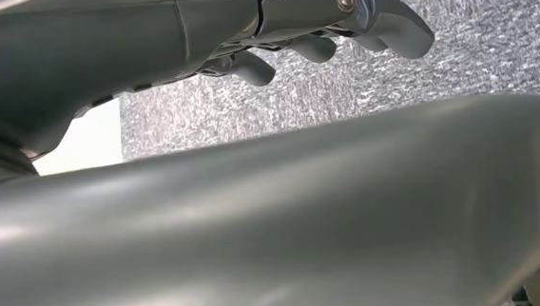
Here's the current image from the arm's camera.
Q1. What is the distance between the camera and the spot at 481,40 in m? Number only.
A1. 0.71

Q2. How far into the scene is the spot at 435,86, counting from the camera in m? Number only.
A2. 0.77

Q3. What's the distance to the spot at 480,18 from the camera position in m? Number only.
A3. 0.72

